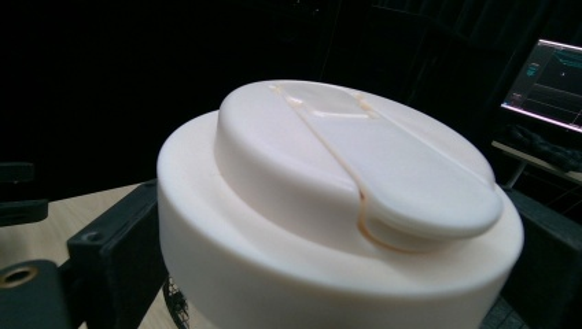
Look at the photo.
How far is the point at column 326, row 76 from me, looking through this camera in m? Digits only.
1.62
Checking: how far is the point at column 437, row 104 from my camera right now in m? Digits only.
1.68
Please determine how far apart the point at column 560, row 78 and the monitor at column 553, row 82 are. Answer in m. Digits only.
0.03
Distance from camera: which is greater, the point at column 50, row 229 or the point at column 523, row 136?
point at column 523, row 136
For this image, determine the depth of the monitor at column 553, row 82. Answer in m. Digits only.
1.45
